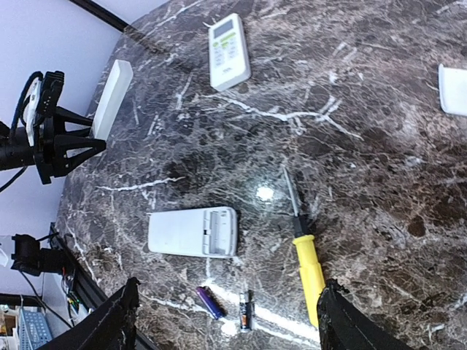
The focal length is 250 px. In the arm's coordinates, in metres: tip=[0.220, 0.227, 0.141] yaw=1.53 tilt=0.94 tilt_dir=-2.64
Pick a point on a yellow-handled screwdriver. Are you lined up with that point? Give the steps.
Yellow-handled screwdriver: at (311, 277)
Where the gripper would land if lowered vertically: (311, 275)
Error right in the picture ~ 0.001 m
Error up in the picture ~ -0.002 m
Picture right, in the arm's axes = (cos(yaw), sin(yaw)) = (cos(1.53), sin(1.53)) = (0.041, 0.999)
Picture up, in the arm's axes = (-sin(yaw), cos(yaw)) = (-0.999, 0.041)
Move = error right * picture right + error up * picture up = 0.001 * (0.041, 0.999) + (-0.002) * (-0.999, 0.041) = (0.002, 0.001) m
New position = tip + move = (0.220, 0.227) + (0.002, 0.001) = (0.222, 0.228) m
Length of the move = sqrt(0.002**2 + 0.001**2) = 0.002 m
Lined up (within 0.02 m)? 0.002 < 0.02, so yes
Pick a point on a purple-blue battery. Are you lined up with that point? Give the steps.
Purple-blue battery: at (216, 311)
Where the gripper would land if lowered vertically: (311, 275)
Error right in the picture ~ -0.105 m
Error up in the picture ~ -0.042 m
Picture right, in the arm's axes = (cos(yaw), sin(yaw)) = (cos(1.53), sin(1.53)) = (0.041, 0.999)
Picture up, in the arm's axes = (-sin(yaw), cos(yaw)) = (-0.999, 0.041)
Move = error right * picture right + error up * picture up = -0.105 * (0.041, 0.999) + (-0.042) * (-0.999, 0.041) = (0.038, -0.107) m
New position = tip + move = (0.220, 0.227) + (0.038, -0.107) = (0.258, 0.120) m
Length of the move = sqrt(0.038**2 + (-0.107)**2) = 0.114 m
Lined up (within 0.02 m)? 0.114 >= 0.02, so no
